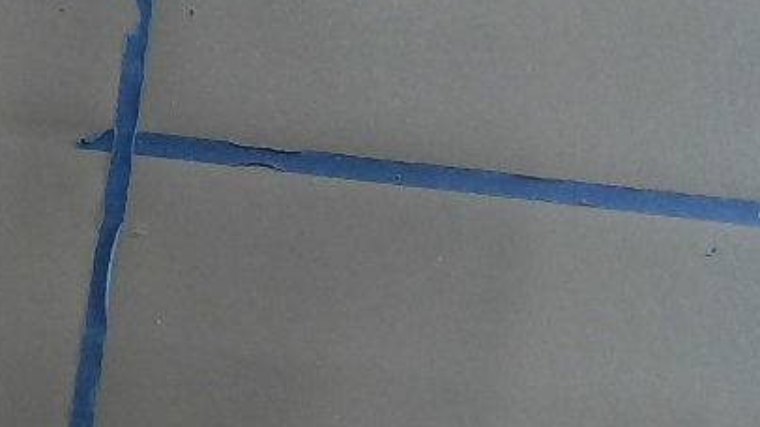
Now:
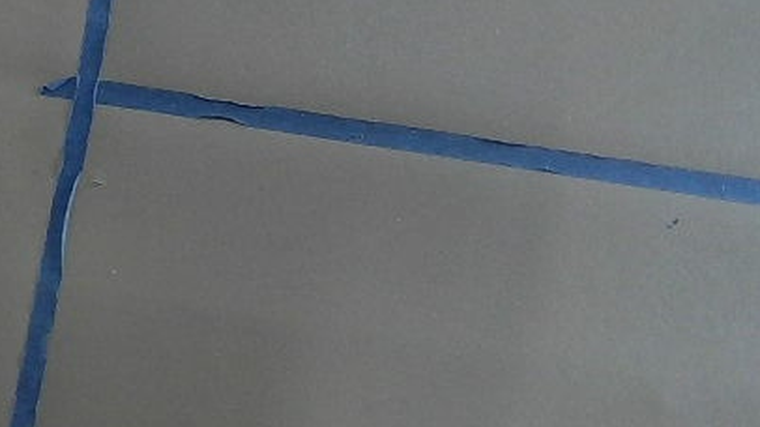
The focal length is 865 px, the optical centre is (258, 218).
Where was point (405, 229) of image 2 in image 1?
[446, 268]
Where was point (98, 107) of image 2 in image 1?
[136, 158]
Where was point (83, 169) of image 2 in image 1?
[124, 221]
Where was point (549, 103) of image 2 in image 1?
[583, 138]
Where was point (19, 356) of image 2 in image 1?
[67, 411]
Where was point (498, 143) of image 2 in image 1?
[535, 179]
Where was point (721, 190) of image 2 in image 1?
[757, 217]
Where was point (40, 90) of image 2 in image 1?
[78, 144]
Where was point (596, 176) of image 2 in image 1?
[633, 208]
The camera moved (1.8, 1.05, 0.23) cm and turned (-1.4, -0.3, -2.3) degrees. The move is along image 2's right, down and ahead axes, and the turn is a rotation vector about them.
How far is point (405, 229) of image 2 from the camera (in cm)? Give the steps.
Match in image 1: (446, 268)
Lens distortion: small
Corrected for the turn = (446, 268) rotated by (1.4, 0.3, 2.3) degrees = (449, 254)
Parallax in x = 449 - 405 = 44 px
Pixels from centre = 449 - 258 = 191 px
Depth = (focal length * move right - pixels from centre * move ahead) / parallax = (865 * 1.8 - 191 * 0.23) / 44 = (1557 - 43.93) / 44 = 1513.07 / 44 = 34.4 cm
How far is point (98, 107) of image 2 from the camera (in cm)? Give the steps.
Match in image 1: (136, 158)
Lens distortion: small
Corrected for the turn = (136, 158) rotated by (1.4, 0.3, 2.3) degrees = (143, 132)
Parallax in x = 143 - 98 = 45 px
Pixels from centre = 143 - 258 = -115 px
Depth = (focal length * move right - pixels from centre * move ahead) / parallax = (865 * 1.8 - (-115) * 0.23) / 45 = (1557 - (-26.45)) / 45 = 1583.45 / 45 = 35.2 cm
